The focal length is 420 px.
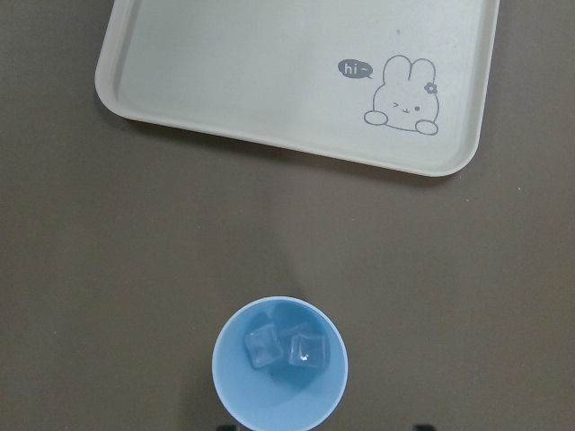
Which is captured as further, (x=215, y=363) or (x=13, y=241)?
(x=13, y=241)

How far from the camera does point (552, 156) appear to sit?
1.083ft

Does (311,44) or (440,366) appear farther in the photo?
(311,44)

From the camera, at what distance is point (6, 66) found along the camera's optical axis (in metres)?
0.344

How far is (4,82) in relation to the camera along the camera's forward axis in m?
0.342

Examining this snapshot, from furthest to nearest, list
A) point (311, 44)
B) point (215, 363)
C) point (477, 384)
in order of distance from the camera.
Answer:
1. point (311, 44)
2. point (477, 384)
3. point (215, 363)

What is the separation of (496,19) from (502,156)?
4.56 inches

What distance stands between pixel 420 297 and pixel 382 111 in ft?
0.490

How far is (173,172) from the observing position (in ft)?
1.089

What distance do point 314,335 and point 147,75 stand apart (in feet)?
0.803

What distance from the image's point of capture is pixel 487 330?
1.030 ft

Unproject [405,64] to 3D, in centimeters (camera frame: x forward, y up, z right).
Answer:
(33.9, 12.3, 9.6)

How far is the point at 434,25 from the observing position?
1.127ft

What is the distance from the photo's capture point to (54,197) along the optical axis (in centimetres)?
33.0

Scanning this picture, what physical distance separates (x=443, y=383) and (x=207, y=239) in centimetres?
20.9

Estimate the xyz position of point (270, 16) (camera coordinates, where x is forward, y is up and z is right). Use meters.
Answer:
(0.346, 0.165, -0.015)

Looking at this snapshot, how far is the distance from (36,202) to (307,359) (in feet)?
0.802

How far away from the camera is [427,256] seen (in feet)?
1.054

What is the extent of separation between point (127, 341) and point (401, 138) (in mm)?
265

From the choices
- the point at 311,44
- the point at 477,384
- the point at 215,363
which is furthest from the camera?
the point at 311,44

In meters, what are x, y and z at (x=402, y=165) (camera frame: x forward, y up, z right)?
(0.326, 0.038, 0.089)

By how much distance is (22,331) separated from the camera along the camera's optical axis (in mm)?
317

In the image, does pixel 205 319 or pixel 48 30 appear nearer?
pixel 205 319
